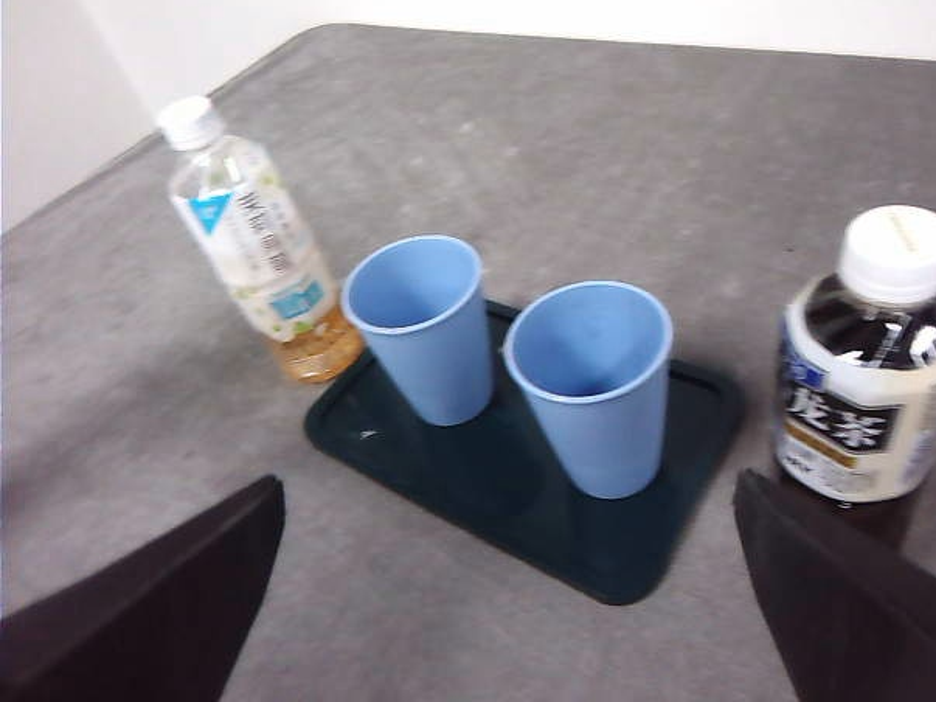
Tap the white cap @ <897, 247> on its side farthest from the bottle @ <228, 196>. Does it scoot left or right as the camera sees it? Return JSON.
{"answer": "left"}
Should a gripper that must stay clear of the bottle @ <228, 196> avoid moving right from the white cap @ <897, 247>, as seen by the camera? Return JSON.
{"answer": "no"}
